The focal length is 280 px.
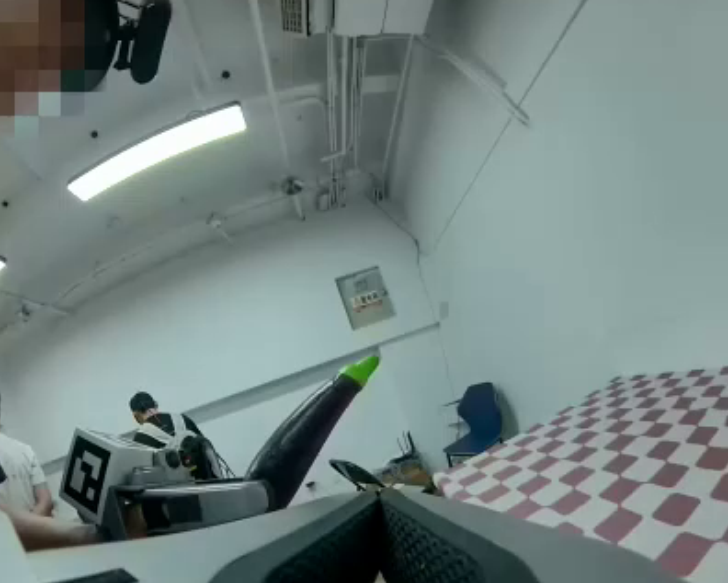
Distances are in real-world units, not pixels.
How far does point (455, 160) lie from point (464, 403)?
6.307ft

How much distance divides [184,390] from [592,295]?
3.339 metres

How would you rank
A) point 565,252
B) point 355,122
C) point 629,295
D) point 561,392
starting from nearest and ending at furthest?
point 629,295
point 565,252
point 561,392
point 355,122

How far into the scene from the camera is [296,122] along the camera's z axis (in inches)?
89.75

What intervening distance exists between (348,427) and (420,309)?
4.509ft

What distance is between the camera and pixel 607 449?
49.4cm

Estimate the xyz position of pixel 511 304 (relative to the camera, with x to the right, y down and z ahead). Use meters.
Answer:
(0.975, 0.056, 1.703)

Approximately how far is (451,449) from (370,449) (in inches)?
33.62

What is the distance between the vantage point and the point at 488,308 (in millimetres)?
1993

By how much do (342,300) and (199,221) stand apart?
1619 mm

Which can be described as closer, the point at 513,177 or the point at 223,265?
the point at 513,177

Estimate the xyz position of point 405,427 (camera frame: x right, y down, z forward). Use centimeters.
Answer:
(39.7, 130.8, 244.4)

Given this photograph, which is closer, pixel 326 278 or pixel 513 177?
pixel 513 177

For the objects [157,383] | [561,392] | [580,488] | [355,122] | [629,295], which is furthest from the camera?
[157,383]

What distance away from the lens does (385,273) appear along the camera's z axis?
289.0 centimetres

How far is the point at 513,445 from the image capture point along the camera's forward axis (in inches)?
31.27

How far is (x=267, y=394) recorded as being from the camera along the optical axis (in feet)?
8.226

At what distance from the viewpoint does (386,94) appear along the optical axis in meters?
2.168

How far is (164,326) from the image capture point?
2.646 meters

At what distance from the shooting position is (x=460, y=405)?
7.247 ft

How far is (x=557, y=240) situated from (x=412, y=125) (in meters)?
1.573

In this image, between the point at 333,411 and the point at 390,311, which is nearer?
the point at 333,411

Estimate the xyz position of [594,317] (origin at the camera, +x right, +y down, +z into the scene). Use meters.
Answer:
(1.086, 0.072, 1.074)
